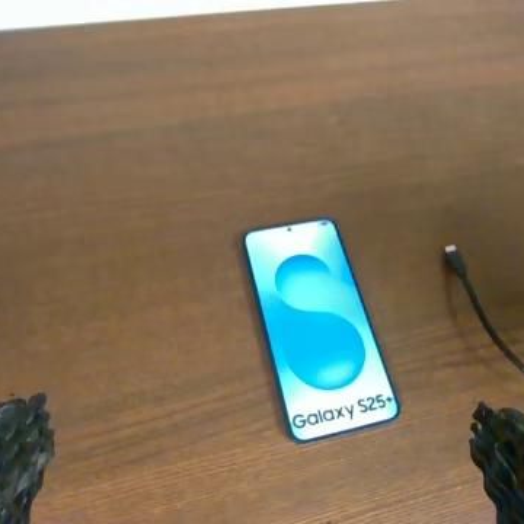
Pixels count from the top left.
End to end, the phone at column 334, row 379 spans about 157 millimeters.
